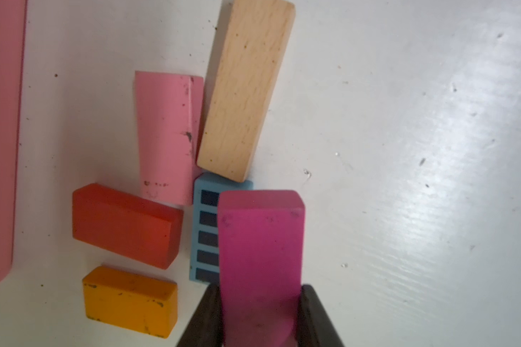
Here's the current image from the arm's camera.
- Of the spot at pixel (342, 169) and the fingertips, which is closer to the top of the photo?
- The spot at pixel (342, 169)
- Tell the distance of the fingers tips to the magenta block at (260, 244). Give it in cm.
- About 3.4 centimetres
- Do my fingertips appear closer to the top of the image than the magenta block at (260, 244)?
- No
